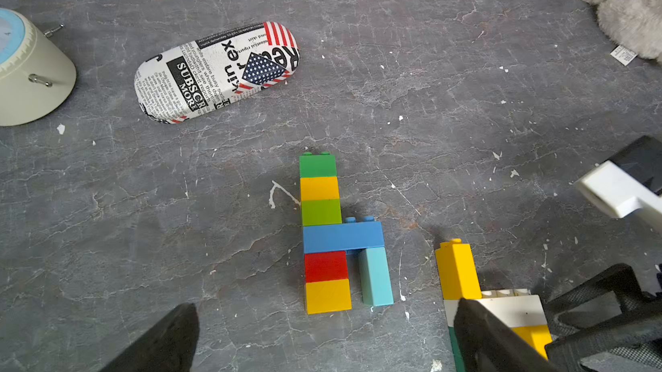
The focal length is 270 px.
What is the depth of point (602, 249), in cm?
26.7
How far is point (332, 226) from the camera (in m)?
0.21
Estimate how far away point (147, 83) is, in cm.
24.0
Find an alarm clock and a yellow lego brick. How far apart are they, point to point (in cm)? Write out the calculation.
Alarm clock: pixel (7, 73), depth: about 21.1 cm
Yellow lego brick: pixel (453, 255), depth: about 22.1 cm
Gap across the image: about 37.8 cm
Depth gap = 22.1 - 21.1 = 1.0 cm
Distance = sqrt(gap across the image^2 + depth gap^2) = sqrt(37.8^2 + 1.0^2) = 37.8 cm
